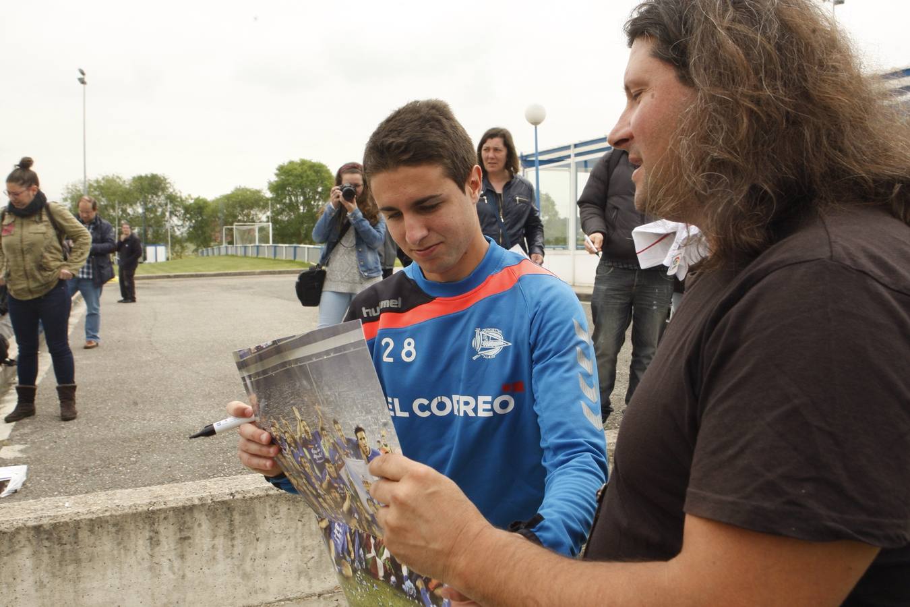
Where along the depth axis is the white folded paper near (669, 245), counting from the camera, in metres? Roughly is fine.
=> about 3.24 m
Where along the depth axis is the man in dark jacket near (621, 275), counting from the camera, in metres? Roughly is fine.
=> about 4.65 m
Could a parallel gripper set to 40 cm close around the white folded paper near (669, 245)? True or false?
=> true
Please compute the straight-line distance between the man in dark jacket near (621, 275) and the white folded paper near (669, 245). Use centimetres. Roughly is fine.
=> about 141 cm
